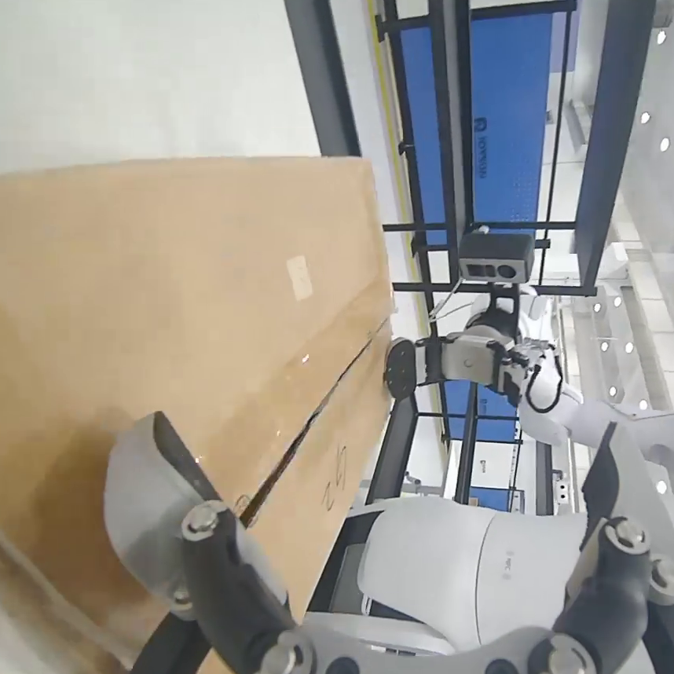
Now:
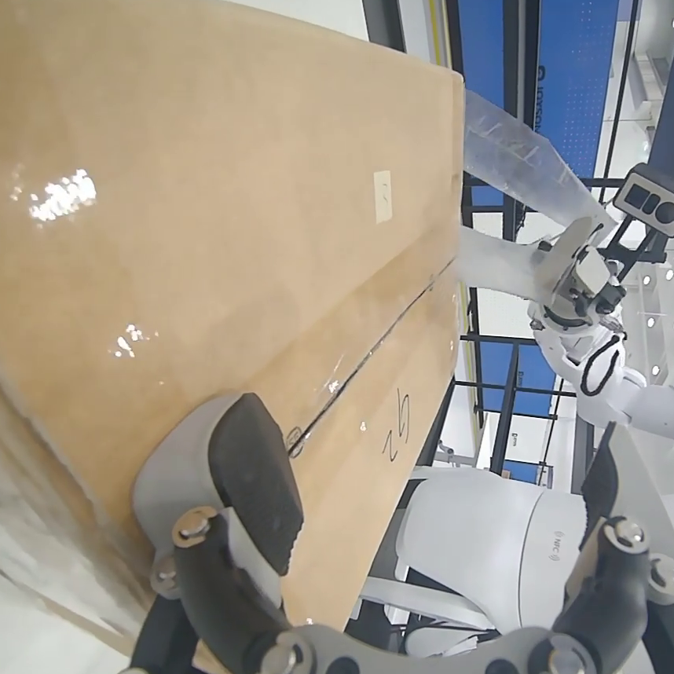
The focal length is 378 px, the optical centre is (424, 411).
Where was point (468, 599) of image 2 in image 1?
[427, 625]
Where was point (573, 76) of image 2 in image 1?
[514, 126]
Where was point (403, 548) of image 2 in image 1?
[364, 581]
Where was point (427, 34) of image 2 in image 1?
[377, 89]
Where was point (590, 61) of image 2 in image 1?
[528, 112]
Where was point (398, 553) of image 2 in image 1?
[360, 586]
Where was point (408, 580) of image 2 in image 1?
[371, 613]
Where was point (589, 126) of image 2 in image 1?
[531, 170]
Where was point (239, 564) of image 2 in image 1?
on the gripper
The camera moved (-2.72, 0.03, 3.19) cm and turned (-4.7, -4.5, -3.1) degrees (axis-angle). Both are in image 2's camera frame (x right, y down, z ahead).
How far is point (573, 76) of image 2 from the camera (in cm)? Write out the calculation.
Match in image 1: (514, 126)
Lens distortion: too large to triangulate
Depth ~ 212.8 cm
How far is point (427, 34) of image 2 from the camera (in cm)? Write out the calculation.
Match in image 1: (377, 89)
Lens distortion: too large to triangulate
Depth ~ 207.1 cm
